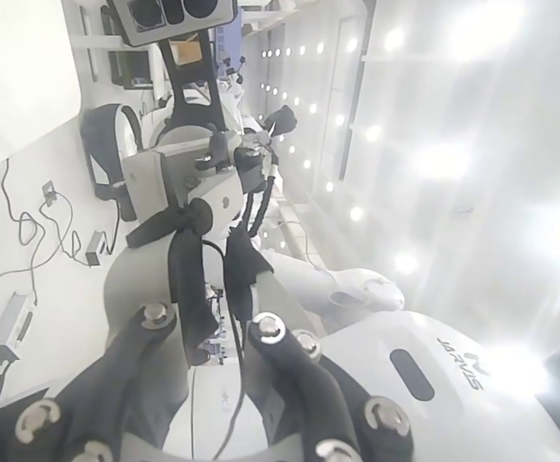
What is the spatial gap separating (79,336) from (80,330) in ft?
0.141

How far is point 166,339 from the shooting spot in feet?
0.270

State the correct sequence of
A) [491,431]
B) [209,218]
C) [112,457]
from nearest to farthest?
1. [112,457]
2. [209,218]
3. [491,431]

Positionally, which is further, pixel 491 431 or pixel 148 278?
pixel 491 431

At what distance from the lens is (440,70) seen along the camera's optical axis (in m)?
5.076

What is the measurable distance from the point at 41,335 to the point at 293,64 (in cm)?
680.2

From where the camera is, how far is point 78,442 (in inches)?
2.12

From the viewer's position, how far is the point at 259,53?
261.77 inches

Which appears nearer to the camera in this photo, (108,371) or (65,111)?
(108,371)

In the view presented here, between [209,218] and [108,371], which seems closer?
[108,371]

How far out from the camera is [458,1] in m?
4.814

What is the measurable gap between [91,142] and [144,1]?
2.387 meters

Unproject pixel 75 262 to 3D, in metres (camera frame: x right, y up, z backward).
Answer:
(-1.348, -0.207, -1.947)

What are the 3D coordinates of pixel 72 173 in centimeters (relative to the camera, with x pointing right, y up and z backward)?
(-136.0, 37.5, -195.4)

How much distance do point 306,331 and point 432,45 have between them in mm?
5977

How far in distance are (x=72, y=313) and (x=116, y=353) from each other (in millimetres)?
2261

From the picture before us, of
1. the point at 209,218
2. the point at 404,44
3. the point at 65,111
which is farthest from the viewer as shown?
the point at 404,44

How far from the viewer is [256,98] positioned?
6.788 meters

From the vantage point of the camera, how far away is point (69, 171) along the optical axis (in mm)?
1913

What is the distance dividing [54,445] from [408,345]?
453 millimetres

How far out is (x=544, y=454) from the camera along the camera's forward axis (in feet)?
1.266

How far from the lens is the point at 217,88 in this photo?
0.797ft

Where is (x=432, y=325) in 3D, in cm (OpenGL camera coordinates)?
(19.7, -13.0, -48.9)
